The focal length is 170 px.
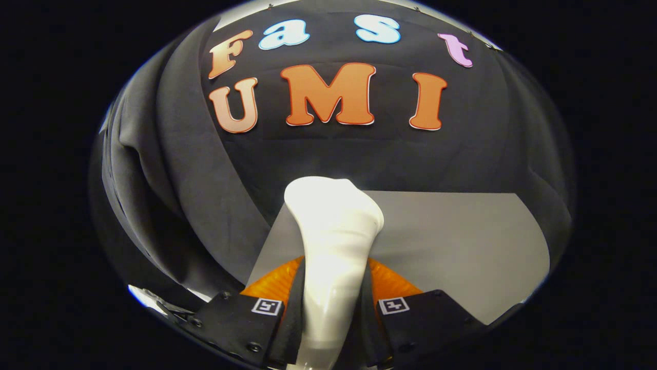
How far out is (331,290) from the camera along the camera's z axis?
9.3 cm

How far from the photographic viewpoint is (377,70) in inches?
20.10

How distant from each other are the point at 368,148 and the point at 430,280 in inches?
28.35

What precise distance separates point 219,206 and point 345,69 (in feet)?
2.368

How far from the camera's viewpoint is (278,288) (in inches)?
3.29

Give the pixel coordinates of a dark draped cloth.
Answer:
[179, 179]

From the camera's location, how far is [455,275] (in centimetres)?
12.9

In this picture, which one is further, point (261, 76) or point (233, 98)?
point (233, 98)

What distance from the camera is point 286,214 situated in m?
0.236

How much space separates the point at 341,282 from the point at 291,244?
0.340 feet

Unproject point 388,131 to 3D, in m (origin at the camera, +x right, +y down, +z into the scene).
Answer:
(0.251, -0.316, 0.700)

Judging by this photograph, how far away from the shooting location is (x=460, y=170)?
76.5 centimetres

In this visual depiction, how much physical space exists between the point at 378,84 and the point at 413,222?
26.45 inches

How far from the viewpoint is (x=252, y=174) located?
2.972ft

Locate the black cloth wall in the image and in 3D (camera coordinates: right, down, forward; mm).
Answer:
[359,153], at (122, -209, 784)

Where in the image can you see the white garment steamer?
(332, 241)

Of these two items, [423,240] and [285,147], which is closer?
[423,240]

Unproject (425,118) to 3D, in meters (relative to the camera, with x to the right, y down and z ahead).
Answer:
(0.428, -0.390, 0.633)

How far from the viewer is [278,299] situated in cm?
7.2
